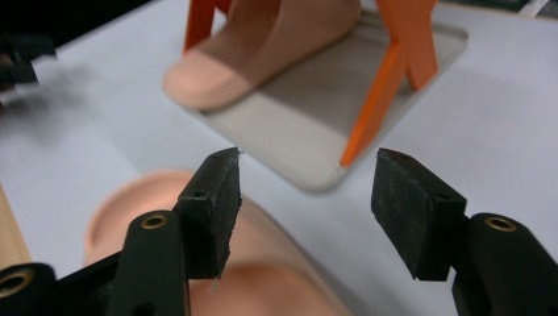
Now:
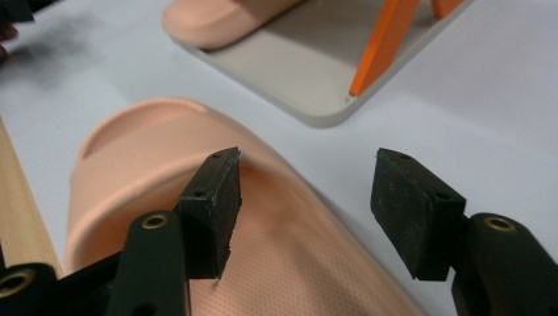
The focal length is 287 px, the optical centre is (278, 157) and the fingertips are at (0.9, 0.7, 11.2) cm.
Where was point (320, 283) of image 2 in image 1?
out of view
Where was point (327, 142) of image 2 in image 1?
[320, 210]
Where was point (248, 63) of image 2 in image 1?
[244, 127]
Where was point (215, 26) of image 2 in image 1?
[212, 92]
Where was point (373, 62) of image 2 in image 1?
[364, 130]
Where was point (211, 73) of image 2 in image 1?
[209, 134]
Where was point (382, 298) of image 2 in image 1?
out of view
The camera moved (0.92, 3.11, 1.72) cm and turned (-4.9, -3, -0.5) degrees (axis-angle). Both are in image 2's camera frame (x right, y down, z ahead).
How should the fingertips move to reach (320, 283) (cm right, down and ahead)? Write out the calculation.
Match in image 1: out of view, so can't triangulate
Estimated depth ≈ 14.0 cm
Right of the camera = (x − centre x) × depth / focal length = (320 − 278) × 14.0 / 287 = 2.0 cm
Down from the camera = (y − centre y) × depth / focal length = (283 − 157) × 14.0 / 287 = 6.1 cm
From the fingertips = (right, down, depth) − fingertips = (2.0, 6.1, 14.0) − (0.9, 0.7, 11.2) = (1.1, 5.4, 2.8) cm
Between the fingers? no
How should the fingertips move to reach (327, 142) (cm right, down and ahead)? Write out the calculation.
Match in image 1: (320, 210)
Lens distortion: small
Without the rotation = (320, 210) rotated by (4.9, 3, 0.5) degrees = (335, 186)
Parallax in y = 186 − 142 = 44 px
Pixels from centre = 186 − 157 = 29 px
Depth = (focal length × move down − pixels from centre × move ahead) / parallax = (287 × 3.11 − 29 × 1.72) / 44 = (892.57 − 49.88) / 44 = 842.69 / 44 = 19.2 cm
Right of the camera = (x − centre x) × depth / focal length = (327 − 278) × 19.2 / 287 = 3.3 cm
Down from the camera = (y − centre y) × depth / focal length = (142 − 157) × 19.2 / 287 = -1.0 cm
From the fingertips = (right, down, depth) − fingertips = (3.3, -1.0, 19.2) − (0.9, 0.7, 11.2) = (2.4, -1.7, 8.0) cm
Between the fingers? no
